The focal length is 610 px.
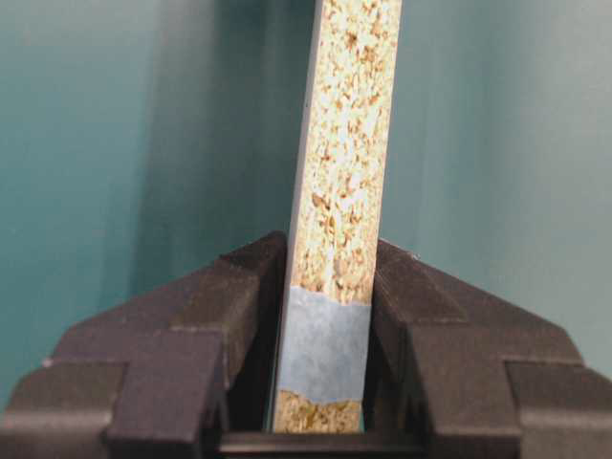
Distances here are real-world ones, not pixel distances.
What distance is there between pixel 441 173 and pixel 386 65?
6.7 cm

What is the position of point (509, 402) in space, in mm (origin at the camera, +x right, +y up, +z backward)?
(24, -20, -69)

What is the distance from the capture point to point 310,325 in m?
0.12

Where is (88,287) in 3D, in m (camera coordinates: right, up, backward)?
(-0.055, -0.016, -0.161)

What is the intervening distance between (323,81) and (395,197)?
6.7cm

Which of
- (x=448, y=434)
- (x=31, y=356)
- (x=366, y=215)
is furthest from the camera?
(x=31, y=356)

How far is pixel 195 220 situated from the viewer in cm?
16.4

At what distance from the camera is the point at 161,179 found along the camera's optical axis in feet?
0.54

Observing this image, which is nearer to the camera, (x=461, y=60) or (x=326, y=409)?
(x=326, y=409)

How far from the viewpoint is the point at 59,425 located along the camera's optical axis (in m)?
0.07

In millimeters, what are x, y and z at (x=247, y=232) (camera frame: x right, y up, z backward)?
(-13, -2, -166)

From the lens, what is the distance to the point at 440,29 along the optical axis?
0.17m

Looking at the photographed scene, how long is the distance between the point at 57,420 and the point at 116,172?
10.9cm

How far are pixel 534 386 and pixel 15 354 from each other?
135 mm

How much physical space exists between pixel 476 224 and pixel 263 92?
6.9cm

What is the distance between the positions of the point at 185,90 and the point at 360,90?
72 millimetres

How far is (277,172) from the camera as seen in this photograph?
0.543 ft

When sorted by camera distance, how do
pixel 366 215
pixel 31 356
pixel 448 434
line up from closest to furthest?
1. pixel 448 434
2. pixel 366 215
3. pixel 31 356

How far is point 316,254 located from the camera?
11.4 cm

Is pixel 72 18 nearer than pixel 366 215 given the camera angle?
No

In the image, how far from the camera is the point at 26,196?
162 millimetres

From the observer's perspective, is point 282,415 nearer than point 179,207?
Yes

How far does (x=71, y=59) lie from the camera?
16.7 centimetres
